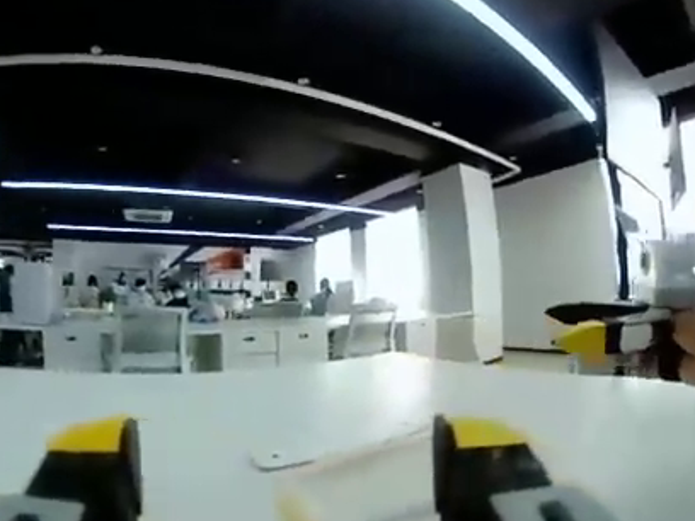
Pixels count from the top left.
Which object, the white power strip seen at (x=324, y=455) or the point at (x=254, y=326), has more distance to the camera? point at (x=254, y=326)
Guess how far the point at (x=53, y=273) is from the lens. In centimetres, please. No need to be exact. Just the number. 177
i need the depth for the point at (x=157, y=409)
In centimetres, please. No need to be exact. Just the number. 55
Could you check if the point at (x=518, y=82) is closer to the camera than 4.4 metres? Yes.
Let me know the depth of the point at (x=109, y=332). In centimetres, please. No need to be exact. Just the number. 181
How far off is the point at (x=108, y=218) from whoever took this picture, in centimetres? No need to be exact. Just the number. 457
